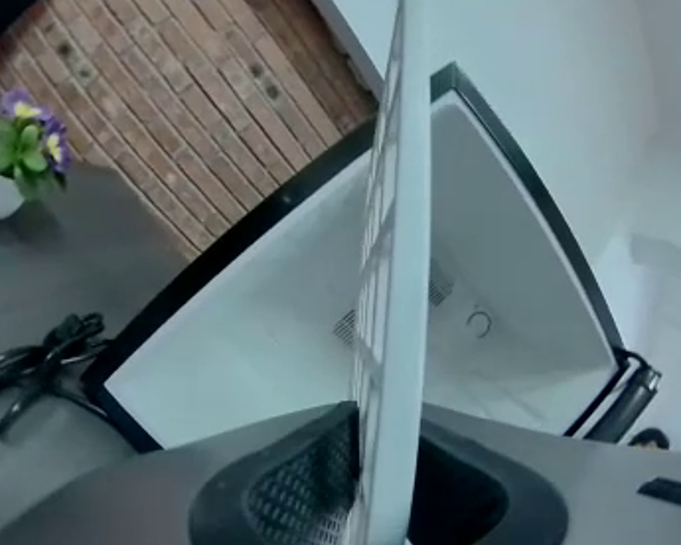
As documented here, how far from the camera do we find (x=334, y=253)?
441mm

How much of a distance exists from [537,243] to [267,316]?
0.37 m

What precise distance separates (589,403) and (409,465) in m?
0.36

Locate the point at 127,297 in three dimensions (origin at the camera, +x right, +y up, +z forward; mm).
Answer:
(-328, -41, 410)

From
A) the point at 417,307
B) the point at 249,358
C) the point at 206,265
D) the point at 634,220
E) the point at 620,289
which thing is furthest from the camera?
the point at 620,289

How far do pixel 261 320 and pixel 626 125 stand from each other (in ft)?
5.93

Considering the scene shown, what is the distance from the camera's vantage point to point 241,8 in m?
0.59

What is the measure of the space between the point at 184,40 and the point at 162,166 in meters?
0.33

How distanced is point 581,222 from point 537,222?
1.14 meters

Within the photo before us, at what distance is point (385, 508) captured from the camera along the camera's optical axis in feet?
0.21

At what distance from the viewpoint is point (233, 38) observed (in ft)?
2.03

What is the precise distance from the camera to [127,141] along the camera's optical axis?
636 millimetres

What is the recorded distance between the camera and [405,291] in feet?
0.24

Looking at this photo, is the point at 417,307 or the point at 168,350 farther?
the point at 168,350

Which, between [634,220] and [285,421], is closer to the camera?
[285,421]

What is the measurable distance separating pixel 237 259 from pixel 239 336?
24.7cm

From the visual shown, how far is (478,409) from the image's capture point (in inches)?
15.37

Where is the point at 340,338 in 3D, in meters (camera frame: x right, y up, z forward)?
(-0.001, -0.103, 0.456)

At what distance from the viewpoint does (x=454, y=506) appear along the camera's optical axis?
66 mm

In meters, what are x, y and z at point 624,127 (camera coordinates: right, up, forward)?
(1.382, 0.701, 0.994)

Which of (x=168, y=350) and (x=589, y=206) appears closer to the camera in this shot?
(x=168, y=350)

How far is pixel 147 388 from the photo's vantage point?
0.25 meters

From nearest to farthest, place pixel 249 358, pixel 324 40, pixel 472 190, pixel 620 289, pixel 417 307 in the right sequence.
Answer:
pixel 417 307
pixel 472 190
pixel 249 358
pixel 324 40
pixel 620 289
